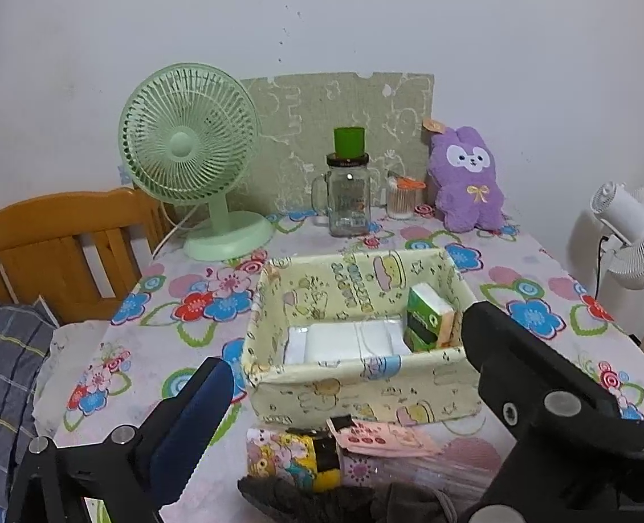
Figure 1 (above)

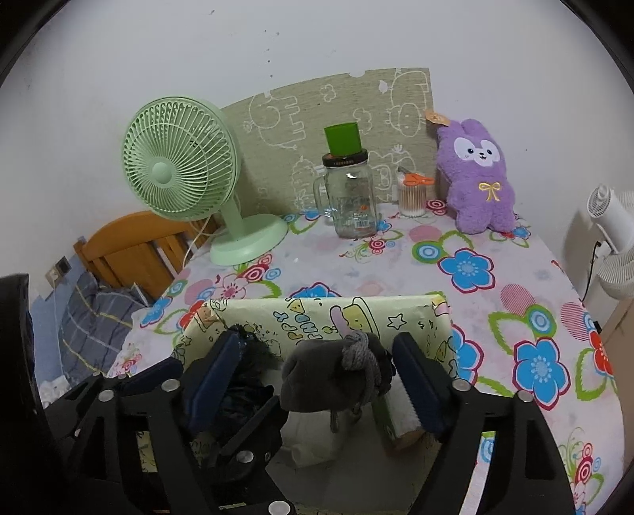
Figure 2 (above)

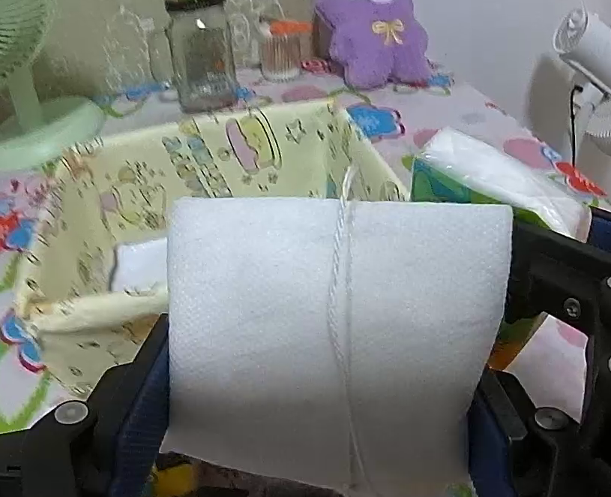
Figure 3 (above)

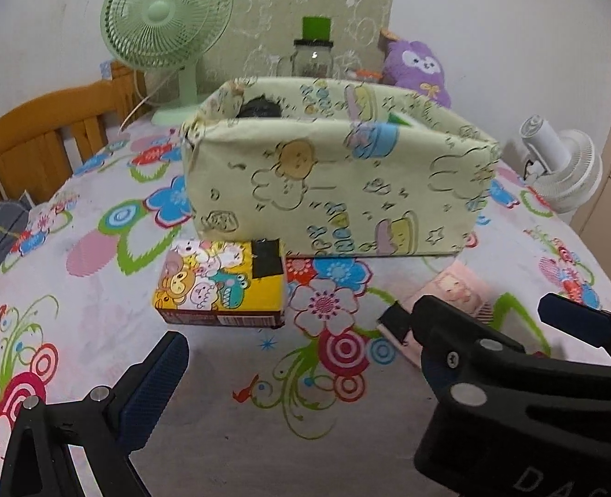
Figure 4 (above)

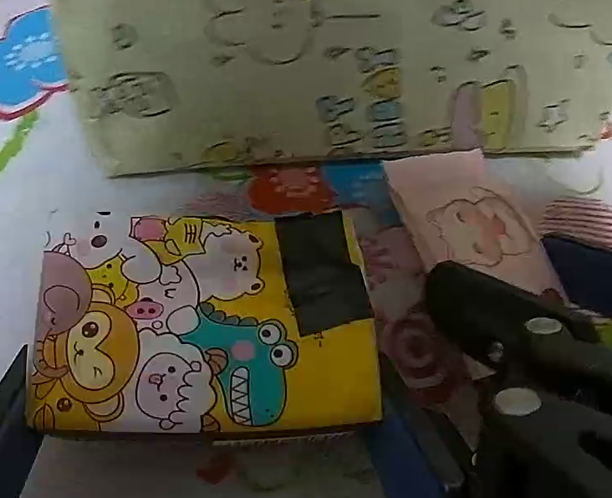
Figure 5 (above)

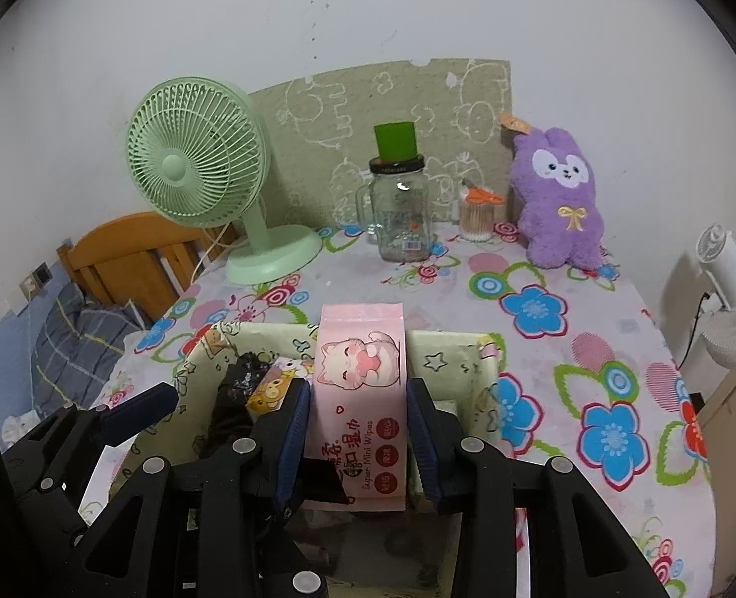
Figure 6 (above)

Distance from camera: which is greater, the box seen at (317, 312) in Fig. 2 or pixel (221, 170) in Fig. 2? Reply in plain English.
Comparing how far the box seen at (317, 312) in Fig. 2 and pixel (221, 170) in Fig. 2 are from the camera, the farther is pixel (221, 170) in Fig. 2.
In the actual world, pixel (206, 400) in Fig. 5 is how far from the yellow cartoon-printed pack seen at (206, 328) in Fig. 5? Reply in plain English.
distance from pixel (206, 400) in Fig. 5 to the yellow cartoon-printed pack seen at (206, 328) in Fig. 5 is roughly 0.6 inches
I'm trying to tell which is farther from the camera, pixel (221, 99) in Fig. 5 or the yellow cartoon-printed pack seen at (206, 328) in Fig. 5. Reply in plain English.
Checking pixel (221, 99) in Fig. 5 against the yellow cartoon-printed pack seen at (206, 328) in Fig. 5, the farther from the camera turns out to be pixel (221, 99) in Fig. 5.
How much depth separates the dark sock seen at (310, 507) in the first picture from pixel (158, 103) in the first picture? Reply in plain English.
Along the depth axis, pixel (158, 103) in the first picture lies beyond the dark sock seen at (310, 507) in the first picture by 8.7 inches.
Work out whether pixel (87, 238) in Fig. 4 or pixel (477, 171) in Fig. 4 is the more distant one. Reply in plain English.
Checking pixel (87, 238) in Fig. 4 against pixel (477, 171) in Fig. 4, the farther from the camera turns out to be pixel (87, 238) in Fig. 4.
